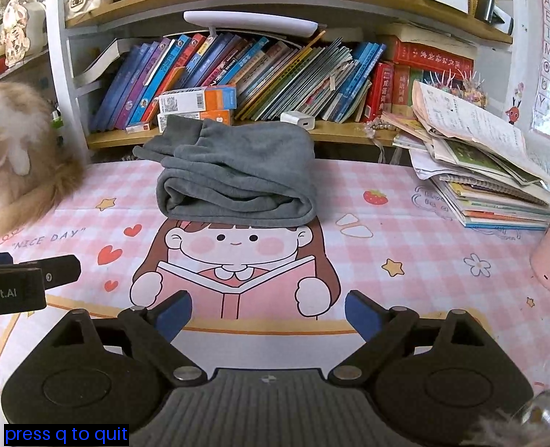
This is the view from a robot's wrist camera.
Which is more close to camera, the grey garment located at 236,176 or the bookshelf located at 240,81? The grey garment is closer to the camera.
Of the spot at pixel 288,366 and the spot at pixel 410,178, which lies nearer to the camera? Looks like the spot at pixel 288,366.
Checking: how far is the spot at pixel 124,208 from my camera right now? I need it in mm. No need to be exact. Roughly 354 millimeters from the viewpoint.
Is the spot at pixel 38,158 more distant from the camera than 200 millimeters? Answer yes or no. yes
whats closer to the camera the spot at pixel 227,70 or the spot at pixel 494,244 The spot at pixel 494,244 is closer to the camera.
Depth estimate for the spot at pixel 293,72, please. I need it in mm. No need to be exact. About 469 millimeters.
